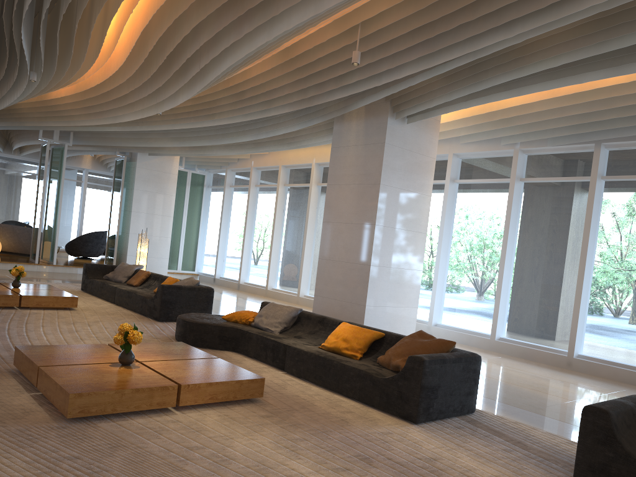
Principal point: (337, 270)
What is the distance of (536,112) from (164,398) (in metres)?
7.04

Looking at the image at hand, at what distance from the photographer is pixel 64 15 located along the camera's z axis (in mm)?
9457

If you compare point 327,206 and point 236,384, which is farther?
point 327,206

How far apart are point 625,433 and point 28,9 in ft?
26.7

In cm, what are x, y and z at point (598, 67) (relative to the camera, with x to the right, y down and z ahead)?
(272, -211, 574)

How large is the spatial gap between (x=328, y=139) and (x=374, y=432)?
7.24 meters

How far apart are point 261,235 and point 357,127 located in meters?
7.08

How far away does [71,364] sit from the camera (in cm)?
449

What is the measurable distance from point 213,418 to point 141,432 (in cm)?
61

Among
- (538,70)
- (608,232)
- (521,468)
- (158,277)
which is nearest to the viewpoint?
(521,468)

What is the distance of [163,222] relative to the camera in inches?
636

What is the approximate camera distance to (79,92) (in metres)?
10.8

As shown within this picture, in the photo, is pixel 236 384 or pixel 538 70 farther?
pixel 538 70

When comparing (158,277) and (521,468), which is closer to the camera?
(521,468)

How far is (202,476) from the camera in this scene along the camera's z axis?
10.4 feet

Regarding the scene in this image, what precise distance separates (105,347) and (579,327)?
22.3 ft

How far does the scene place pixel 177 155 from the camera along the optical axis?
1504 cm

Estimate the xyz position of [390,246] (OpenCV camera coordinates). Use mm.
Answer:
(838, -368, 8663)

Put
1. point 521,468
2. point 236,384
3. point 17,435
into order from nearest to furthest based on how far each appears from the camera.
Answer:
point 17,435 → point 521,468 → point 236,384

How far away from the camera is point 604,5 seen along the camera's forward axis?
4.29 m

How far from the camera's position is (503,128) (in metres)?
9.35

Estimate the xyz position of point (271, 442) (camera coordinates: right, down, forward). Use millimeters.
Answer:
(-461, 1204, 3852)

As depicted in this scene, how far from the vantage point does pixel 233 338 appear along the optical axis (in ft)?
22.3
